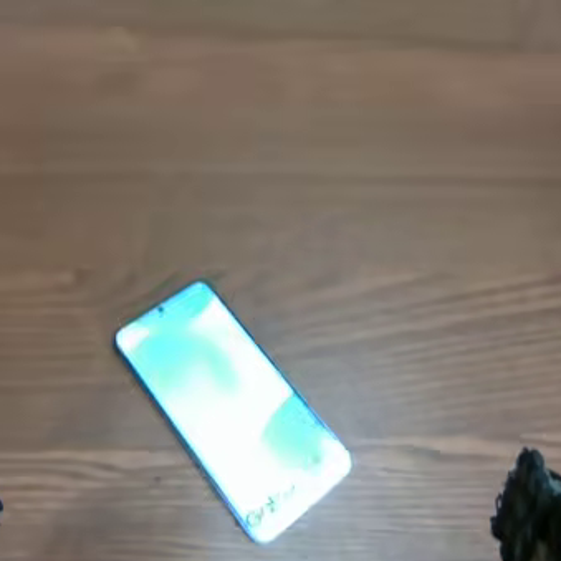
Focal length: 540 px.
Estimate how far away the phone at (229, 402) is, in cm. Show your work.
Physical size ≈ 15.9 cm
Edge pixels: (157, 306), (309, 508)
Size in pixels = √((309 - 157)² + (508 - 306)²) = 253 px
Distance = focal length · physical size / size in pixels = 540 · 15.9 / 253 = 33.9 cm
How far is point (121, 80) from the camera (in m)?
0.46
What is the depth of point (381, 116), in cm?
46.6
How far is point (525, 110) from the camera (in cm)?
48.5
